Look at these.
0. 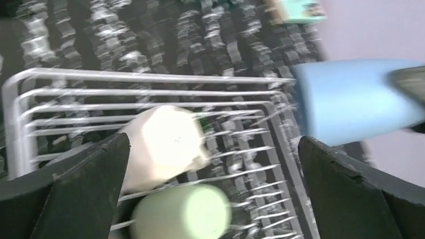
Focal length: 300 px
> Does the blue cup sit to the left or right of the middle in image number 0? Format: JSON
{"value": "right"}
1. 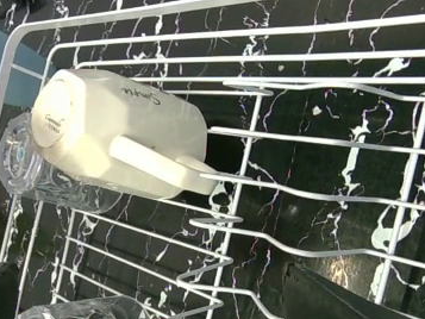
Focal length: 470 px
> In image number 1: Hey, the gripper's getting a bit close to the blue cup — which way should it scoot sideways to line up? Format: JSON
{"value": "left"}
